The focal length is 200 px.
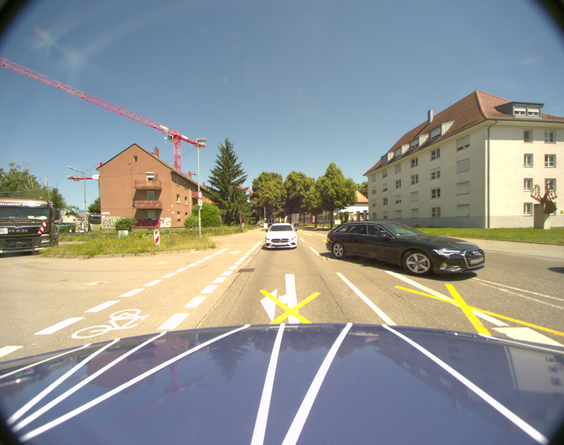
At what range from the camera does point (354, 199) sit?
31.2 meters

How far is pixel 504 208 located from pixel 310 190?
35.4 metres

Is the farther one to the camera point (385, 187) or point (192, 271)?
point (385, 187)

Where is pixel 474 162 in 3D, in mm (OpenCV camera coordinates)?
(21784, -7138, 22601)

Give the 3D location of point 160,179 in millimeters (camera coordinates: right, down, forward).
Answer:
(-17771, -6571, 28742)

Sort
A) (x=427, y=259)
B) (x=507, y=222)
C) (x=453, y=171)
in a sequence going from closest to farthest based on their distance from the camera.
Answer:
(x=427, y=259)
(x=507, y=222)
(x=453, y=171)

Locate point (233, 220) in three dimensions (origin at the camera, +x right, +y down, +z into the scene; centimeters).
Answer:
(-998, -80, 4015)

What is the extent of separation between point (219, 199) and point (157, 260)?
26834mm

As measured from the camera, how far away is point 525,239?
12.6 meters

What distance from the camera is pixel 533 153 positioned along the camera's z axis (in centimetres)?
2178

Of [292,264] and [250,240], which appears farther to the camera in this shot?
[250,240]

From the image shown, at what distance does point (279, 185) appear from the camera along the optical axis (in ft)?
173

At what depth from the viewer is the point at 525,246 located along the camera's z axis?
1087 cm

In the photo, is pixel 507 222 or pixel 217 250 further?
pixel 507 222

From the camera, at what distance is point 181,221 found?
1274 inches

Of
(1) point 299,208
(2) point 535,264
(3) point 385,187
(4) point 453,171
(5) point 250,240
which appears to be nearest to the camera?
(2) point 535,264

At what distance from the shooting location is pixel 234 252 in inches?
445

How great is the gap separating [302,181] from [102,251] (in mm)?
54815

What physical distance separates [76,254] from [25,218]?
4752mm

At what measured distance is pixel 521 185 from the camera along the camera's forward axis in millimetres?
21698

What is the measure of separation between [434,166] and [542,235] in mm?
16388

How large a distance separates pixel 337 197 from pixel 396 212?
42.3ft

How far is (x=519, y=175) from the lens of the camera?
2165cm
